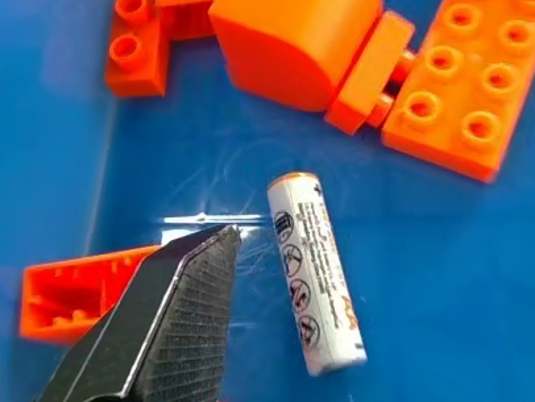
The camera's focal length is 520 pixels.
Input: how wide would u say the battery @ (315, 273) is
Output: approximately 0.5 inches
Input: What would the battery @ (315, 273) measure tip to tip?
Output: approximately 1.9 inches
